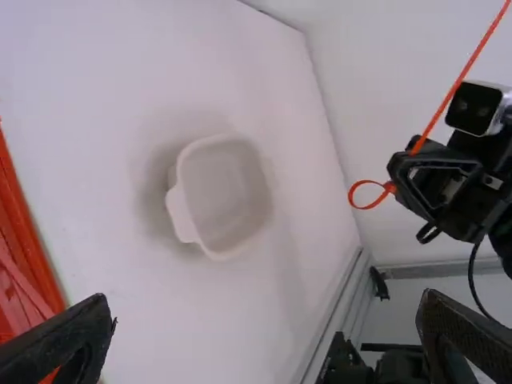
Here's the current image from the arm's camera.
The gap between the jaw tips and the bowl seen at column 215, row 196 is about 0.345 metres.
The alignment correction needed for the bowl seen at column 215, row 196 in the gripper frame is 0.066 metres left and 0.119 metres down.
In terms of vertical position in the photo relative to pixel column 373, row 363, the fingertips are further up.
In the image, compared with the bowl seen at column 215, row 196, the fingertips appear lower.
